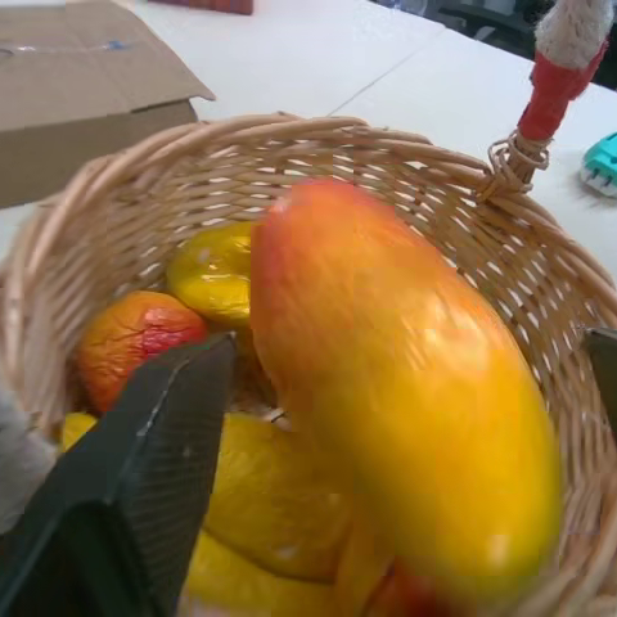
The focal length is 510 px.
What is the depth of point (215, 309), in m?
0.20
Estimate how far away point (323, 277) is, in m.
0.11
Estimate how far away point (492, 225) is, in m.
0.23
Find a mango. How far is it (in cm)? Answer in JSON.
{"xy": [397, 372], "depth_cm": 9.8}
